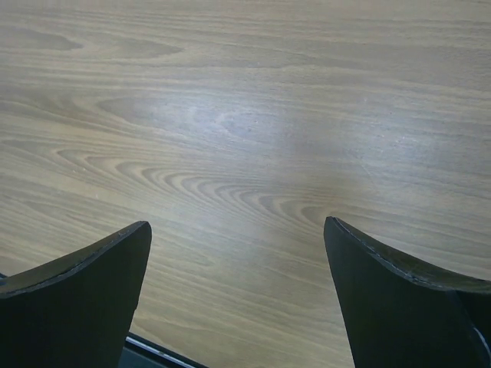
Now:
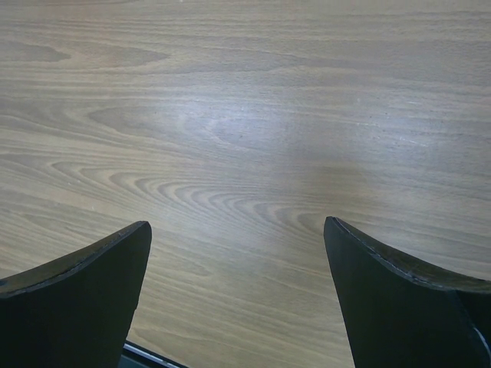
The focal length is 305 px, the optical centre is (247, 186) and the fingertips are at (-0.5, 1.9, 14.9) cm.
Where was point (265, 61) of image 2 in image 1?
[277, 59]
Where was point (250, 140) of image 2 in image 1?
[259, 134]
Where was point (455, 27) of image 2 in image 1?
[458, 35]
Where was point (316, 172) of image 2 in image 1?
[322, 166]
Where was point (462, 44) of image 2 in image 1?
[464, 51]
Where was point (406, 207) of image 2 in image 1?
[406, 203]
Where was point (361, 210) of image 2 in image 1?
[364, 204]
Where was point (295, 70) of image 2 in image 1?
[305, 68]
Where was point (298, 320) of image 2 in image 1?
[297, 311]
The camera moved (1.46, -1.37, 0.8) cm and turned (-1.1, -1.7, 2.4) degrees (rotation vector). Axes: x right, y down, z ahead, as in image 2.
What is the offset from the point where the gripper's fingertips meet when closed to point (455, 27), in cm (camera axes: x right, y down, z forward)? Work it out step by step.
Match in image 1: (458, 35)
Lens distortion: small
With the camera's turn undone = (458, 35) rotated by (1.1, 1.7, -2.4) degrees = (467, 15)
Disparity in x = 467 − 455 = 12 px
Pixels from centre = 467 − 247 = 220 px
Depth = (focal length × move right − pixels from centre × move ahead) ÷ disparity = (305 × 1.46 − 220 × 0.8) ÷ 12 = (445.3 − 176) ÷ 12 = 269.3 ÷ 12 = 22.4 cm
Right of the camera ≈ 15.6 cm
Down from the camera ≈ -11.9 cm
From the fingertips = (right, down, depth) − fingertips = (15.6, -11.9, 22.4) − (-0.5, 1.9, 14.9) = (16.1, -13.8, 7.5) cm
Between the fingers? no
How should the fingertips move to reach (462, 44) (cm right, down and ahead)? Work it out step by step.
Match in image 1: (464, 51)
Lens distortion: small
With the camera's turn undone = (464, 51) rotated by (1.1, 1.7, -2.4) degrees = (474, 31)
Disparity in y = 31 − 44 = -13 px
Pixels from centre = 31 − 186 = -155 px
Depth = (focal length × move down − pixels from centre × move ahead) ÷ disparity = (305 × (-1.37) − (-155) × 0.8) ÷ (-13) = (-417.85 − (-124)) ÷ (-13) = -293.85 ÷ (-13) = 22.6 cm
Right of the camera ≈ 16.3 cm
Down from the camera ≈ -10.7 cm
From the fingertips = (right, down, depth) − fingertips = (16.3, -10.7, 22.6) − (-0.5, 1.9, 14.9) = (16.8, -12.6, 7.7) cm
Between the fingers? no
